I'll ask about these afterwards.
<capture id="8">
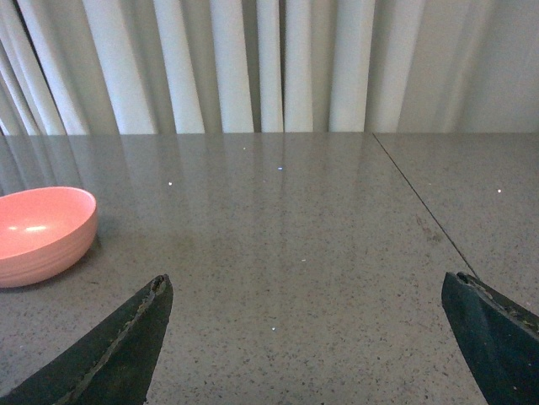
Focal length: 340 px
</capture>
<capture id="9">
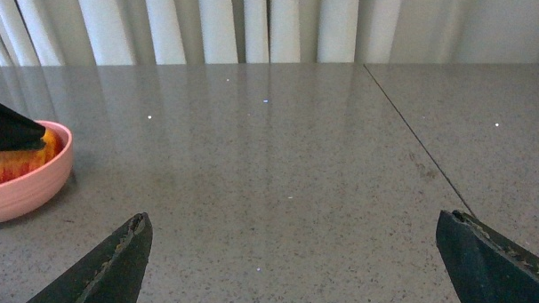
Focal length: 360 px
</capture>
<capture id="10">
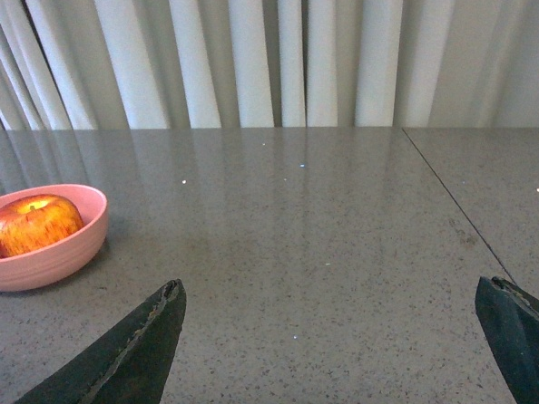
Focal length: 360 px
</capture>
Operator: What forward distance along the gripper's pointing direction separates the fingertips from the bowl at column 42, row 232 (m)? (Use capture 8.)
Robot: 0.232
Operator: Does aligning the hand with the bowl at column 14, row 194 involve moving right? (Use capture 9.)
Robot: no
